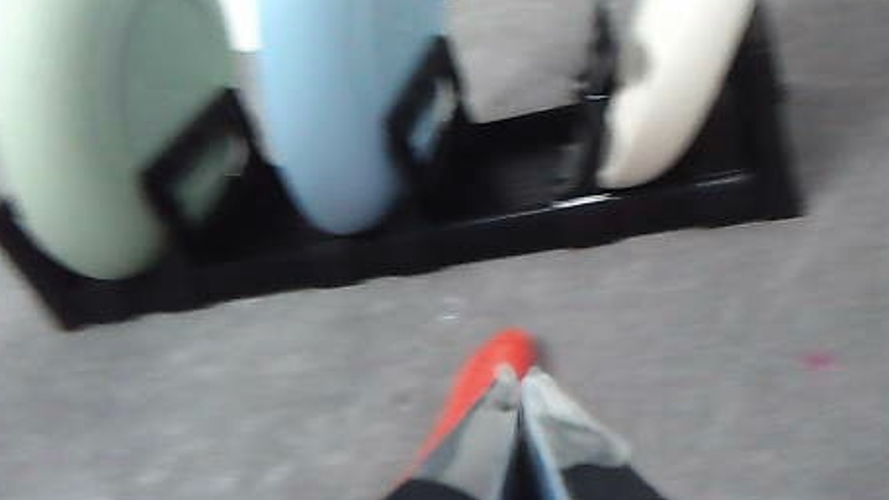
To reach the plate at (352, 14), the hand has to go left.
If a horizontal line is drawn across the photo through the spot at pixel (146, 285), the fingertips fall below it.
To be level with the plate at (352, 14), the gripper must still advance 0.234 m.
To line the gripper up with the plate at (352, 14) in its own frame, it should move 0.065 m left and 0.026 m up.
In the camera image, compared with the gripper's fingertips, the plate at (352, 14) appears higher.
